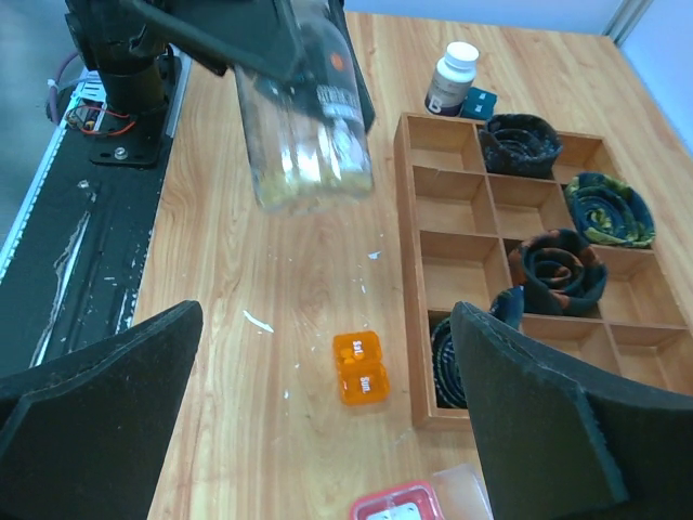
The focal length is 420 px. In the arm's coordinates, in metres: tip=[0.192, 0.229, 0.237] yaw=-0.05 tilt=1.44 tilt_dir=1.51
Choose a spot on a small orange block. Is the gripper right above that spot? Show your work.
Small orange block: pixel (362, 366)
Where the gripper would land: (293, 432)
Gap right in the image ≈ 0.053 m
Gap up in the image ≈ 0.050 m
Image right, in the arm's axes = (cos(yaw), sin(yaw)) = (cos(-0.05), sin(-0.05)) = (0.999, -0.050)
Image up, in the arm's axes = (-sin(yaw), cos(yaw)) = (0.050, 0.999)
Move = gap right · image right + gap up · image up = 0.053 · (0.999, -0.050) + 0.050 · (0.050, 0.999) = (0.055, 0.047) m
Target = tip + move = (0.192, 0.229) + (0.055, 0.047) = (0.247, 0.276) m
Length of the move = √(0.055² + 0.047²) = 0.072 m
Lined up (within 0.02 m)? 0.072 ≥ 0.02, so no
